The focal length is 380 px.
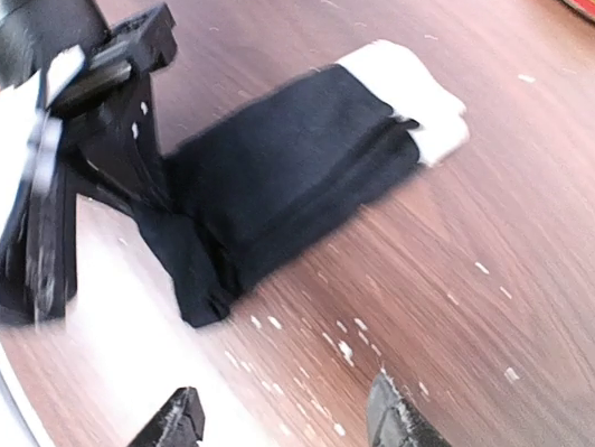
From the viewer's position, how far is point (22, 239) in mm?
79

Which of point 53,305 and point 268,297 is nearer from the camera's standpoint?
point 53,305

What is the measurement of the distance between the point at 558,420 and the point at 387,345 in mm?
130

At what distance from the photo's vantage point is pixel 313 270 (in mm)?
203

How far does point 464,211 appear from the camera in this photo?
0.211 m

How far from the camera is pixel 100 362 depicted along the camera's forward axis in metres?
0.190

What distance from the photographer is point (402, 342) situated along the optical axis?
0.633ft

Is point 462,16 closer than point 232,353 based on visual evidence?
No

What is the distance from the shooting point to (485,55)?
0.241 metres

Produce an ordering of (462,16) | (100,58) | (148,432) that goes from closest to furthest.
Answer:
(148,432), (100,58), (462,16)

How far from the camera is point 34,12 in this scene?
0.323 ft

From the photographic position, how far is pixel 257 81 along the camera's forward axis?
23.4 cm

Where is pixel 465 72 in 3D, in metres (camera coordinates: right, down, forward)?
(0.121, -0.105, 0.237)

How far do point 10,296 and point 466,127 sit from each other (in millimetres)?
250

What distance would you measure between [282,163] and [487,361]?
0.163 m

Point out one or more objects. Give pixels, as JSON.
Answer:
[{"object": "white band", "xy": [408, 93]}]

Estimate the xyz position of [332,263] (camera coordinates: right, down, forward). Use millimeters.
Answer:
(19, 22, 204)

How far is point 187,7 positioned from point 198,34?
35 mm
